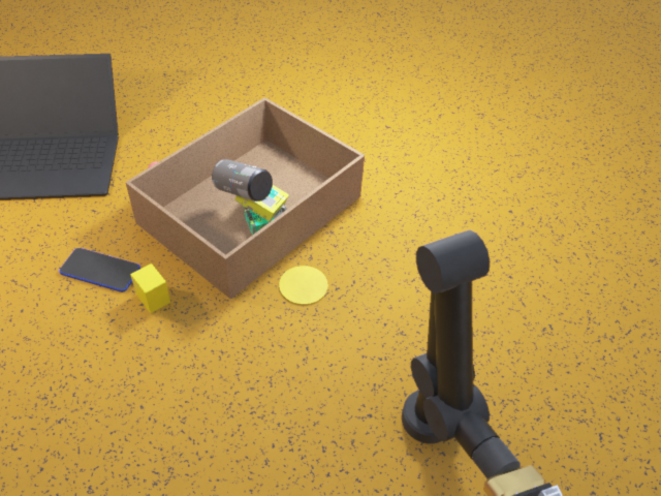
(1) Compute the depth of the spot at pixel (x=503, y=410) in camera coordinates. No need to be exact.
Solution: roughly 1.2 m
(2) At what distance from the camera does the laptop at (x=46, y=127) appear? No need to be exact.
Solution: roughly 1.6 m
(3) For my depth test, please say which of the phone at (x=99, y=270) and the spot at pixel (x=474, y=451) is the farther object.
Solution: the phone at (x=99, y=270)
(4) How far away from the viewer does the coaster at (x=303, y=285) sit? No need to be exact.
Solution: roughly 1.3 m
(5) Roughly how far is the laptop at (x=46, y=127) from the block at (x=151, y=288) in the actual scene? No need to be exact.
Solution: roughly 0.6 m
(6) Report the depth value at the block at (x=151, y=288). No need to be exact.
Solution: roughly 1.2 m
